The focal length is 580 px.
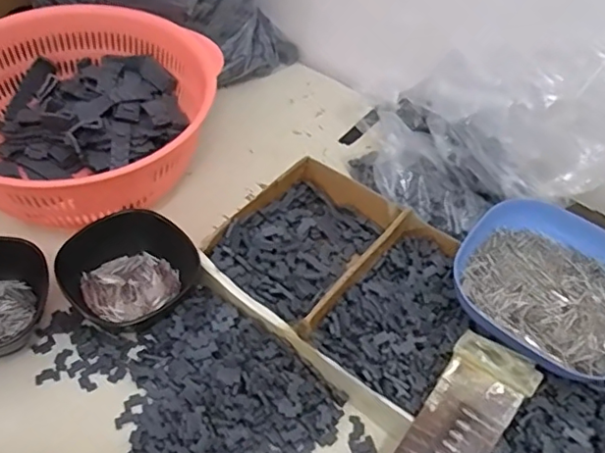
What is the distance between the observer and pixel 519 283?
475 millimetres

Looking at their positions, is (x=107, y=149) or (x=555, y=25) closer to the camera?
(x=107, y=149)

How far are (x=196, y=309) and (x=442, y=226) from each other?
244 mm

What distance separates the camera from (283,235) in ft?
1.737

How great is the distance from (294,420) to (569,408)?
206mm

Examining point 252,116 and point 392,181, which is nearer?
point 392,181

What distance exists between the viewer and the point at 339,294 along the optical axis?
455 millimetres

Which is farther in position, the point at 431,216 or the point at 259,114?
the point at 259,114

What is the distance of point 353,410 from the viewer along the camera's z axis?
449 millimetres

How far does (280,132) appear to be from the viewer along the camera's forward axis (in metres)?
0.650

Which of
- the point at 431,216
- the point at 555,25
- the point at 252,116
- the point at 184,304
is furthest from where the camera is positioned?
the point at 555,25

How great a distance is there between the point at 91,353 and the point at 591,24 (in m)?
0.779

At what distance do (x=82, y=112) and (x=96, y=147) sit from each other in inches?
1.75

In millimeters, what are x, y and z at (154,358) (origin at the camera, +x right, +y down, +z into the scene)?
(-119, 106, 450)

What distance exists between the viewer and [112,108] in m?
0.566

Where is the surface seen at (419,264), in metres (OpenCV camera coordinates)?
(0.101, 0.033, 0.517)

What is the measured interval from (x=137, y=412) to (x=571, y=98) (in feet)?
1.518

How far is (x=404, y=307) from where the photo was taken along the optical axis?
1.576ft

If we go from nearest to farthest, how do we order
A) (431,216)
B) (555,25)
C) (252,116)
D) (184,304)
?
(184,304) → (431,216) → (252,116) → (555,25)

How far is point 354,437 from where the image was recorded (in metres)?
0.438

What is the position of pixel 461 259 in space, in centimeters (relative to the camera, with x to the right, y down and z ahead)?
(12.3, 2.6, 47.0)

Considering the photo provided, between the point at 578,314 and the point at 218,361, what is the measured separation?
27.8cm

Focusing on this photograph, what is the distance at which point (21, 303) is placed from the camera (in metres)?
0.459
